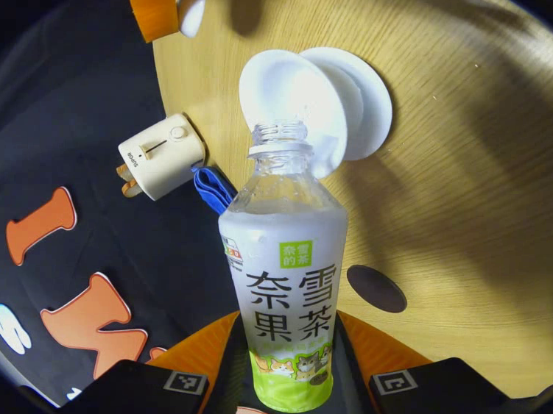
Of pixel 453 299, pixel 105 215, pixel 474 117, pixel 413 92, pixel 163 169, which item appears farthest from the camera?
pixel 105 215

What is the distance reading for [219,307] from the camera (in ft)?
1.783

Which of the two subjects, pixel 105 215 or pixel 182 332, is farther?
pixel 105 215

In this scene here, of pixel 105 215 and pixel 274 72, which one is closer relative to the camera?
pixel 274 72

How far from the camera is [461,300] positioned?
0.544ft

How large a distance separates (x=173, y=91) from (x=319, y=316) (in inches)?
21.59

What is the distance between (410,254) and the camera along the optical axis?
204 mm

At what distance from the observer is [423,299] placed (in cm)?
21.9

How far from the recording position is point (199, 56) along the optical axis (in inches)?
10.48

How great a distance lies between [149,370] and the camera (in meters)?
0.060

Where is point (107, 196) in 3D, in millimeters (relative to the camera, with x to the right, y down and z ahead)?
(-506, -43, 574)

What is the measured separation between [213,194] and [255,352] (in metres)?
0.445

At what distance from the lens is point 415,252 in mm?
197

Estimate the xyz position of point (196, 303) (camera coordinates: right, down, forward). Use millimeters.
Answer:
(-209, 276, 530)

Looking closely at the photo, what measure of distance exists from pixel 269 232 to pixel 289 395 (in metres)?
0.121

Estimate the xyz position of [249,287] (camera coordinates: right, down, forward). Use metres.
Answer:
(-0.012, 0.039, 0.095)

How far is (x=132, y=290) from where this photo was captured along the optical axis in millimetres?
489

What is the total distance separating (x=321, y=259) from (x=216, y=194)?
45.4cm

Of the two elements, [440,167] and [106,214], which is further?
[106,214]

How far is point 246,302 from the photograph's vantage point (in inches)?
3.93

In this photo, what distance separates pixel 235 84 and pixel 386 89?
0.197 m

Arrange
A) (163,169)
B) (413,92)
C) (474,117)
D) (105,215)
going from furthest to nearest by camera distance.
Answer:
(105,215) > (163,169) > (413,92) > (474,117)

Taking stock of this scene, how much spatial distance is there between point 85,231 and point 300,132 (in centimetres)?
69.8
